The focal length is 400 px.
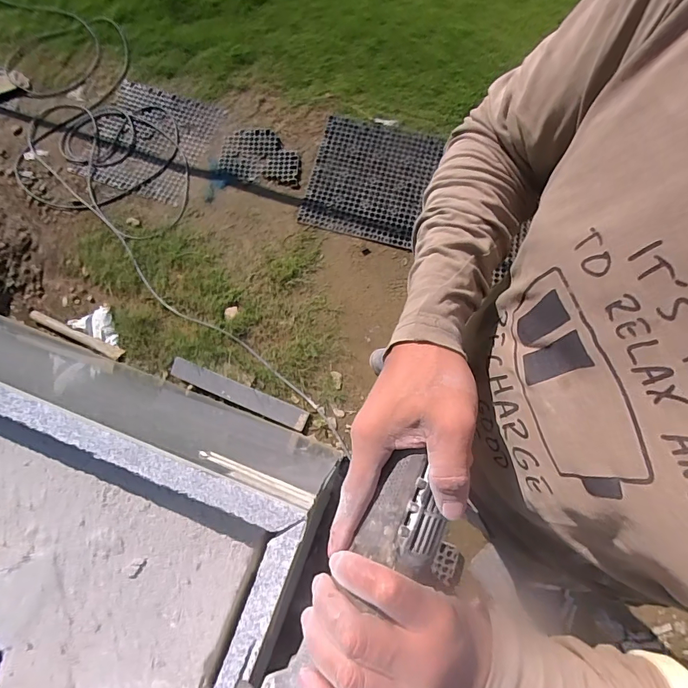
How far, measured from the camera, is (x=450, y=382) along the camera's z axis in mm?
250

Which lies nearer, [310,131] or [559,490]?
[559,490]

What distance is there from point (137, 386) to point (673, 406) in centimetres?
143.7

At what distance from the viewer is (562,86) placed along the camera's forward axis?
24.7 centimetres

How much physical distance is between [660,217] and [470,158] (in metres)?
0.179

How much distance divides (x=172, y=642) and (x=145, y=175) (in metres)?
1.581

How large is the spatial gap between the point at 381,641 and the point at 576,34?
14.97 inches

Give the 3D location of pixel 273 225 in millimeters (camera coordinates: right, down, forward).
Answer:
(-267, -452, 1487)

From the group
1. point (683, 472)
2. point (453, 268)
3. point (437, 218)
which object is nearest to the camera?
point (683, 472)

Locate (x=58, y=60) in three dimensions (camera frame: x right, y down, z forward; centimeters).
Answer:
(-110.1, -109.6, 147.5)

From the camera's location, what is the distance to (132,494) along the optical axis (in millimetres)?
339

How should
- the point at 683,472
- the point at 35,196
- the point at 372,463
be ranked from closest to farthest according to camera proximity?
1. the point at 683,472
2. the point at 372,463
3. the point at 35,196

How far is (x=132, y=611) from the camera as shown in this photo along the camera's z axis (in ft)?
1.060

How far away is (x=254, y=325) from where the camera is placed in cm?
140.2

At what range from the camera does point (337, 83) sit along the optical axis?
1.516 m

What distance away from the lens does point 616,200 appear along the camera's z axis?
0.635 feet

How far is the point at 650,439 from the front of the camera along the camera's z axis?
0.640 feet

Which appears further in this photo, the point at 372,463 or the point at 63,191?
the point at 63,191

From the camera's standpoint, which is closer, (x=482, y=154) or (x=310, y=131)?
(x=482, y=154)

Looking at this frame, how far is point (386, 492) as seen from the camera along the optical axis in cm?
26.1

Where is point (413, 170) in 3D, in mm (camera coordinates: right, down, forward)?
(272, -678, 1509)

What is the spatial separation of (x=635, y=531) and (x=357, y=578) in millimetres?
150

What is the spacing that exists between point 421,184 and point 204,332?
97.4 centimetres
